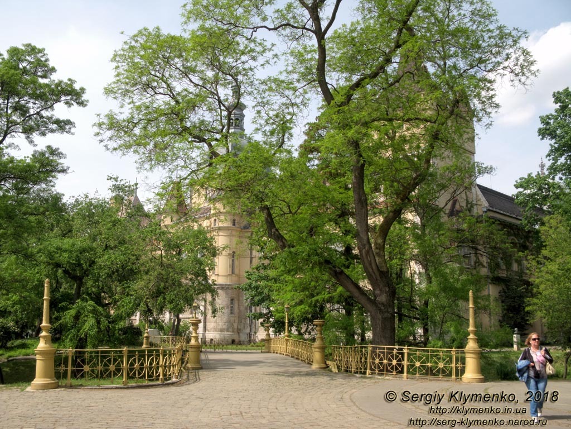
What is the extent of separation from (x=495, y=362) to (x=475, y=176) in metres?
8.72

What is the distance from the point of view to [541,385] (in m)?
9.33

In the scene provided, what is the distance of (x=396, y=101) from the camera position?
18.4 metres

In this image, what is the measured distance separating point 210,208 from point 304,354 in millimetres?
8218

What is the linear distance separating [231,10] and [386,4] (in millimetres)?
5604

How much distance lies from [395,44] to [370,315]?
9.40 m

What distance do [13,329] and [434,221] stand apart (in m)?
28.1

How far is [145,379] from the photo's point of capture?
17.6 metres

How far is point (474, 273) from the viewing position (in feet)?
91.8

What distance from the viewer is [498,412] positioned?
10.2m

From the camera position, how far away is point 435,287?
2255cm

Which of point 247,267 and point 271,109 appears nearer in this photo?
point 271,109

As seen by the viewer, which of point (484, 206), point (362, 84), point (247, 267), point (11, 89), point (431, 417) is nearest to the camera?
point (431, 417)

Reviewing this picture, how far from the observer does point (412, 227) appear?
79.7 ft

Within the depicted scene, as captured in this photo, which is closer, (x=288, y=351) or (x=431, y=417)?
(x=431, y=417)

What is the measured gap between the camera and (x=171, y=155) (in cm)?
1928

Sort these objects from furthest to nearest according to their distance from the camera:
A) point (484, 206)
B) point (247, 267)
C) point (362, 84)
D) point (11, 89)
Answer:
point (247, 267)
point (484, 206)
point (11, 89)
point (362, 84)

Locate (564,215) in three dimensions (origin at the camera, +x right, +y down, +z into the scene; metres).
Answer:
(16.76, 0.08, 32.28)

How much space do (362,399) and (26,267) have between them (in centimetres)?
1950

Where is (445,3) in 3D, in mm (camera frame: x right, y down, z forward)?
(5515, -7241, 18453)

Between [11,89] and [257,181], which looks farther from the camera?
[11,89]

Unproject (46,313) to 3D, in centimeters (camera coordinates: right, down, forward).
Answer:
(-673, 278, 1508)

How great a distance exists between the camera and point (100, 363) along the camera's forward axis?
15891 mm
